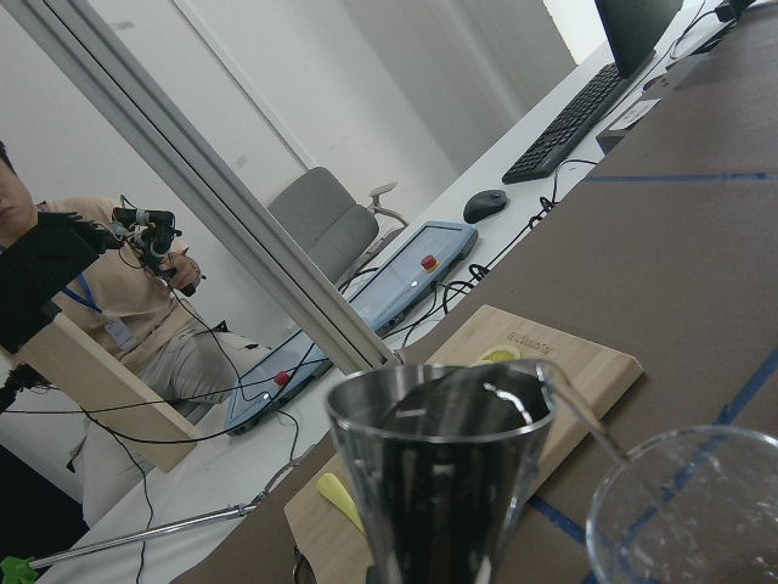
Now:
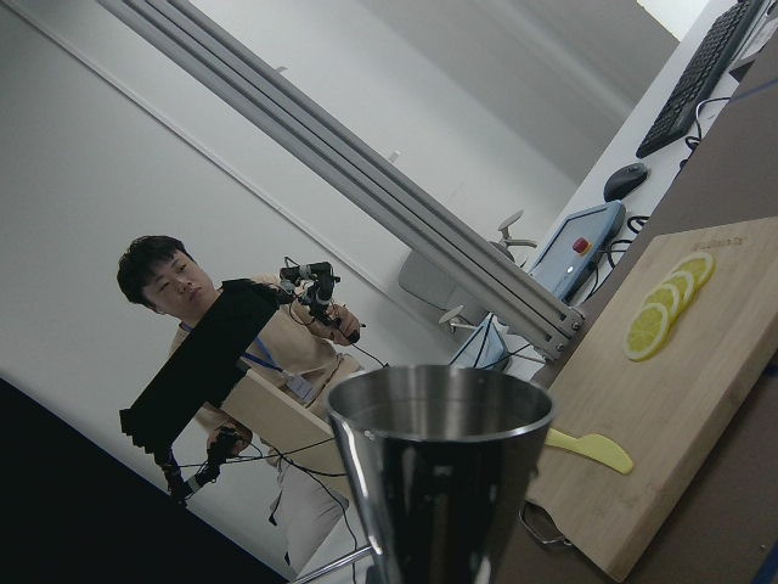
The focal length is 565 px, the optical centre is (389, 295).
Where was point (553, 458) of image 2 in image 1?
[334, 521]
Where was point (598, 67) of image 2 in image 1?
[498, 60]
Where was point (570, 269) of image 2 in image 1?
[414, 283]
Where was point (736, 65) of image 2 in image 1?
[603, 133]
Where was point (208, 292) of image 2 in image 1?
[22, 213]
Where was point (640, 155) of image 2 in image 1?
[505, 180]
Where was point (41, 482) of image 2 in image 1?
out of view
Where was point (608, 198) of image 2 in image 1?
[466, 217]
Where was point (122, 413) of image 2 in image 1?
out of view
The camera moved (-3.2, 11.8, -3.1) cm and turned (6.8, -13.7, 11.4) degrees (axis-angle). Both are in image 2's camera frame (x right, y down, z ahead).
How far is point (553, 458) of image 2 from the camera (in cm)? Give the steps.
In image 1: (334, 521)
Lens distortion: small
With the camera's turn undone = (334, 521) rotated by (-6.8, 13.7, -11.4) degrees = (526, 600)
Parallax in y = 600 - 458 = 142 px
Pixels from centre = 600 - 295 = 305 px
Depth = (focal length * move down - pixels from centre * move ahead) / parallax = (565 * 11.8 - 305 * (-3.1)) / 142 = (6667 - (-945.5)) / 142 = 7612.5 / 142 = 53.6 cm
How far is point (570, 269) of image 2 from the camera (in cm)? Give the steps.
In image 1: (414, 283)
Lens distortion: small
With the camera's turn undone = (414, 283) rotated by (-6.8, 13.7, -11.4) degrees = (557, 332)
Parallax in y = 332 - 269 = 63 px
Pixels from centre = 332 - 295 = 37 px
Depth = (focal length * move down - pixels from centre * move ahead) / parallax = (565 * 11.8 - 37 * (-3.1)) / 63 = (6667 - (-114.7)) / 63 = 6781.7 / 63 = 107.6 cm
